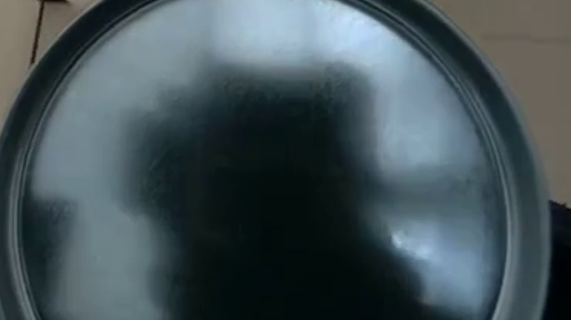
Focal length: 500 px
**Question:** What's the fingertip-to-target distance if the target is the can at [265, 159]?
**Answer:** Close to 4.9 cm.

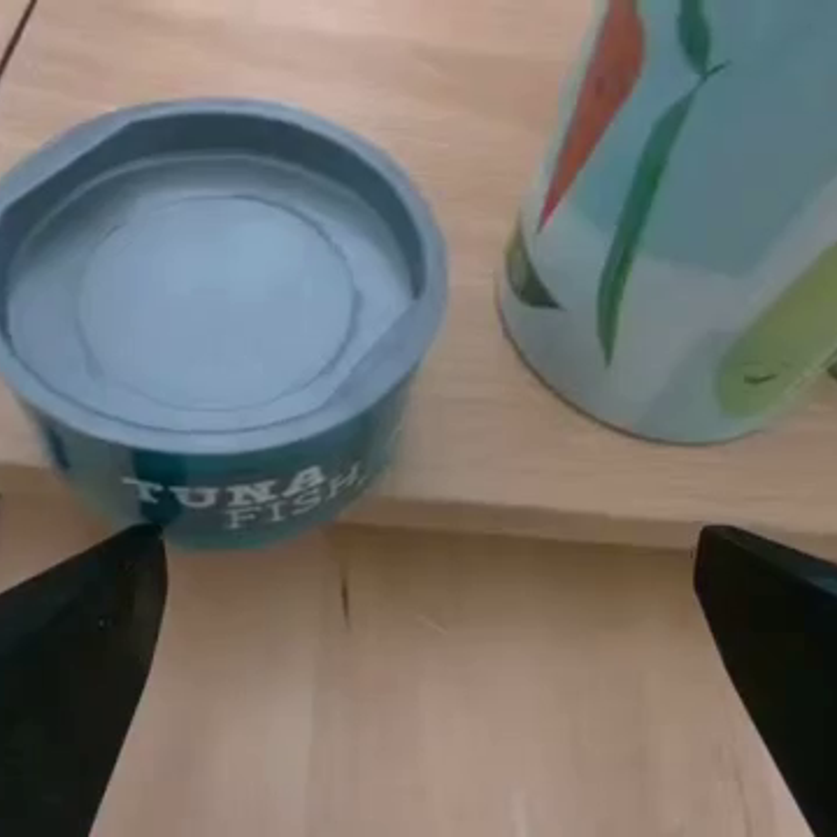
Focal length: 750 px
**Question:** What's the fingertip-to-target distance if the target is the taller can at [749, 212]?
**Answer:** Close to 6.1 cm.

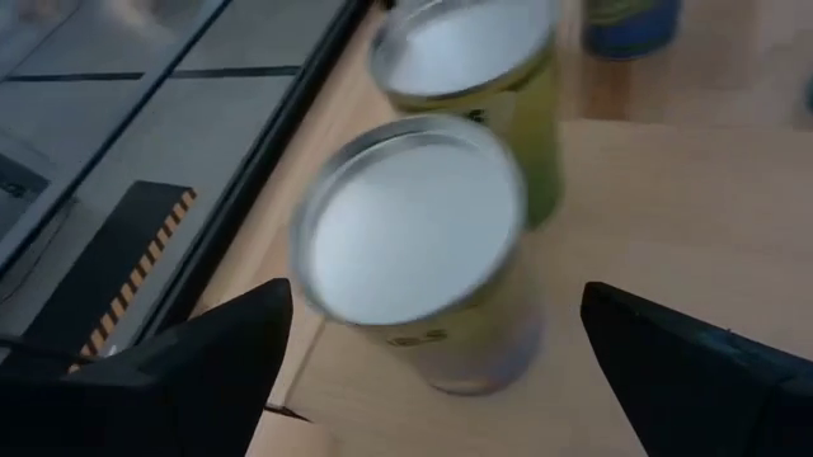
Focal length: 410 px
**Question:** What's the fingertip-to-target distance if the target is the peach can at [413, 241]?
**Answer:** Close to 1.9 cm.

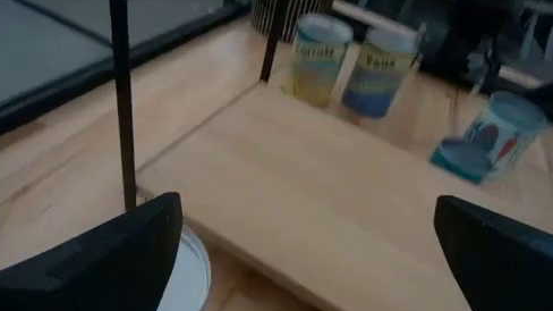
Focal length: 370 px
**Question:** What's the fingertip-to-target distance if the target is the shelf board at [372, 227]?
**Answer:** Close to 19.6 cm.

